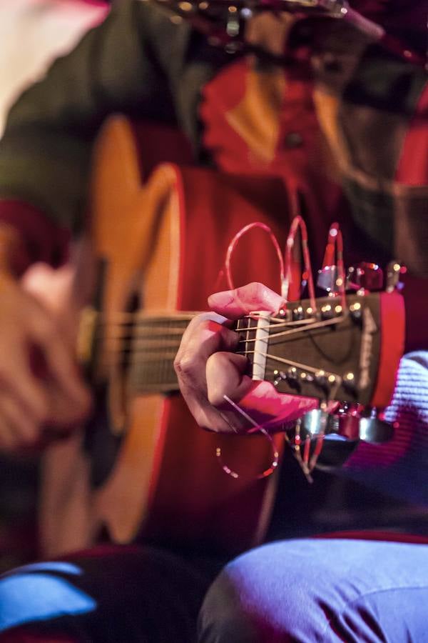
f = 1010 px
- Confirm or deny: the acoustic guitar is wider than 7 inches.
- yes
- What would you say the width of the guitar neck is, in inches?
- Best guess: 2.3 inches.
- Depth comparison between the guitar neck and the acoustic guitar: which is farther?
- The acoustic guitar lies farther out.
